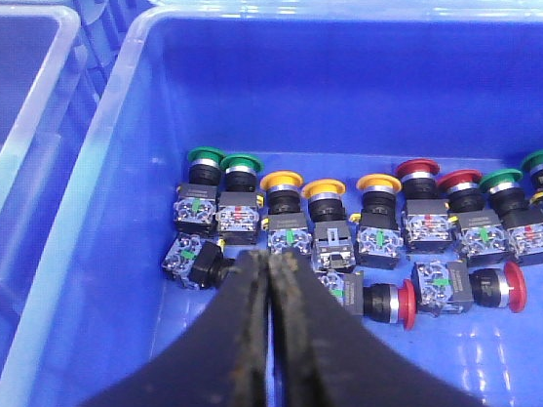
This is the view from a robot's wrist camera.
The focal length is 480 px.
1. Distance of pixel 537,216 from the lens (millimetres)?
393 mm
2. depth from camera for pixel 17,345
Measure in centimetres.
21.6 cm
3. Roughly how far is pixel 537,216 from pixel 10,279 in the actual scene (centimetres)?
38.1 cm
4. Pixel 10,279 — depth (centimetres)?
26.6 cm
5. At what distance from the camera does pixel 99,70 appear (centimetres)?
39.6 cm
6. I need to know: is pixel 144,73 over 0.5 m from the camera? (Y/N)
N
